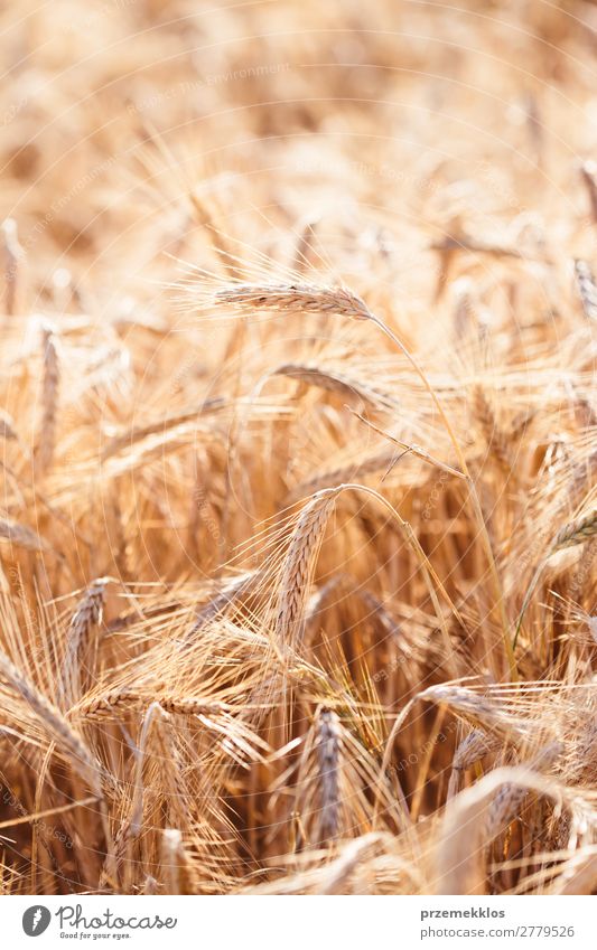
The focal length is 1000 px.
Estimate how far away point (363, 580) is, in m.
0.645
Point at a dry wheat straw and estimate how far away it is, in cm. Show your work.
Pixel: (300, 567)
Opposite edges: (280, 647), (324, 488)
Apparent span = sqrt((324 - 280)**2 + (647 - 488)**2) = 165 px
Physical span ~ 7.9 cm
Depth = focal length * physical span / apparent span = 1000 * 7.9 / 165 = 47.9 cm
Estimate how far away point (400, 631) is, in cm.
59.5
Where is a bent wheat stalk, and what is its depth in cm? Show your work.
Pixel: (361, 310)
Opposite edges: (294, 287), (515, 679)
Apparent span = sqrt((515 - 294)**2 + (679 - 287)**2) = 450 px
Physical span ~ 22.2 cm
Depth = focal length * physical span / apparent span = 1000 * 22.2 / 450 = 49.3 cm
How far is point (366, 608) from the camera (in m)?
0.625
